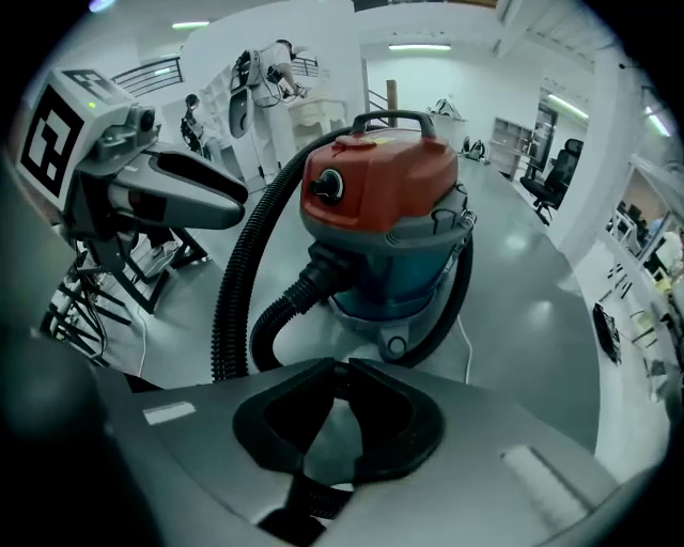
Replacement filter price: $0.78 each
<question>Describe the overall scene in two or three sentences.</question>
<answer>A canister vacuum cleaner with a black ribbed hose stands on a smooth grey floor in a bright, white-walled indoor space. Black-tipped gripper jaws are in the foreground, and another device bearing a black-and-white square marker is on the left. Furniture, an office chair and people are visible in the background.</answer>
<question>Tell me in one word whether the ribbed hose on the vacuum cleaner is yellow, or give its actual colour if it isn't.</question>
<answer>Black</answer>
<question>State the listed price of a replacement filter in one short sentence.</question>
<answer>A replacement filter costs $0.78.</answer>
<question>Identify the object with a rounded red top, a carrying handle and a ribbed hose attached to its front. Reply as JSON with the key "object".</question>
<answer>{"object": "vacuum cleaner"}</answer>
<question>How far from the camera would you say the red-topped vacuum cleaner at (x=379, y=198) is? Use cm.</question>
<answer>16.0 centimetres.</answer>
